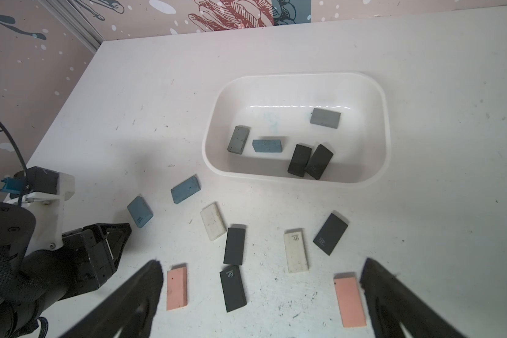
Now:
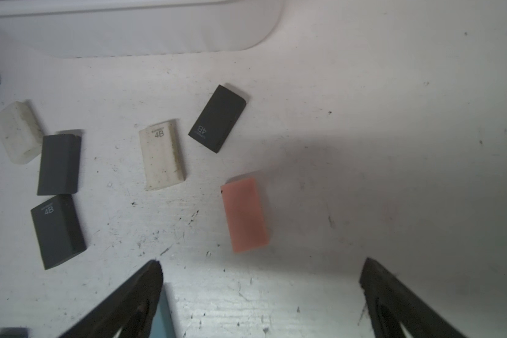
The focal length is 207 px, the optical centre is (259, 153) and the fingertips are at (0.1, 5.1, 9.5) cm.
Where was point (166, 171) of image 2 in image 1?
[300, 263]
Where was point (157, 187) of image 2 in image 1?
[292, 272]
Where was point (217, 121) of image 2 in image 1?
[331, 236]
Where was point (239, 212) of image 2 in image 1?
[346, 299]
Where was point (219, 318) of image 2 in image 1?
out of view
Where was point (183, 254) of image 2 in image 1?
[307, 320]
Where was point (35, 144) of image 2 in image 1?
[223, 231]
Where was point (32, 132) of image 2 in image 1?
[221, 223]
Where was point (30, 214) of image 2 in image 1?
[219, 275]
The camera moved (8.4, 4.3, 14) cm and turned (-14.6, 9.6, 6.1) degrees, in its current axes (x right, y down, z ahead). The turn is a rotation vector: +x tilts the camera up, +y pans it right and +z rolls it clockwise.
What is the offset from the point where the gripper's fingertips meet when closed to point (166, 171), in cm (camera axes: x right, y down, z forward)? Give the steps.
Match in image 1: (300, 263)
Lens distortion: small
Corrected for the turn = (300, 263) rotated by (14.6, -9.6, -6.1) degrees = (270, 198)
Shift in x = 270 - 166 = 104 px
Pixels from centre = 270 - 259 = 11 px
Depth = (focal length * move right - pixels from centre * move ahead) / shift = (207 * 8.4 - 11 * 14) / 104 = (1738.8 - 154) / 104 = 1584.8 / 104 = 15.2 cm
Right of the camera ≈ -7.0 cm
Down from the camera ≈ 1.2 cm
From the fingertips = (right, down, depth) - fingertips = (-7.0, 1.2, 15.2) - (0.1, 5.1, 9.5) = (-7.1, -3.9, 5.7) cm
Between the fingers? no
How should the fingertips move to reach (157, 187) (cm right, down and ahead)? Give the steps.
Match in image 1: (292, 272)
Lens distortion: small
Corrected for the turn = (292, 272) rotated by (14.6, -9.6, -6.1) degrees = (264, 207)
Shift in x = 264 - 157 = 107 px
Pixels from centre = 264 - 259 = 5 px
Depth = (focal length * move right - pixels from centre * move ahead) / shift = (207 * 8.4 - 5 * 14) / 107 = (1738.8 - 70) / 107 = 1668.8 / 107 = 15.6 cm
Right of the camera ≈ -7.8 cm
Down from the camera ≈ 2.4 cm
From the fingertips = (right, down, depth) - fingertips = (-7.8, 2.4, 15.6) - (0.1, 5.1, 9.5) = (-7.9, -2.7, 6.1) cm
Between the fingers? no
